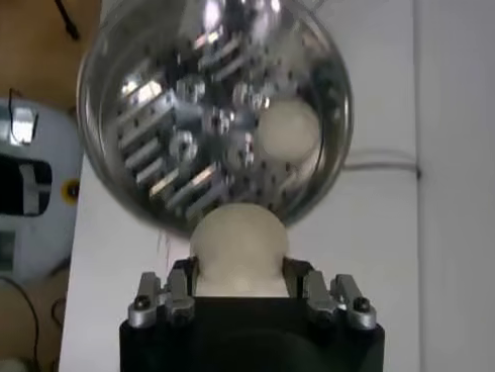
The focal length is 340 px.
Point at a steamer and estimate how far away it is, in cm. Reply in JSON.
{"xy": [115, 62], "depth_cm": 40.6}
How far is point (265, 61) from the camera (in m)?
0.442
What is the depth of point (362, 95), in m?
0.622
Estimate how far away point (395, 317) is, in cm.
57.0
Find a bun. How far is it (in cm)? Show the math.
Position in the image: (289, 131)
Edge pixels: (266, 154), (311, 109)
Span in pixels = √((311 − 266)² + (154 − 109)²) = 64 px
Actual span ≈ 7.5 cm
Distance = focal length × actual span ÷ span in pixels = 340 × 7.5 ÷ 64 = 39.8 cm
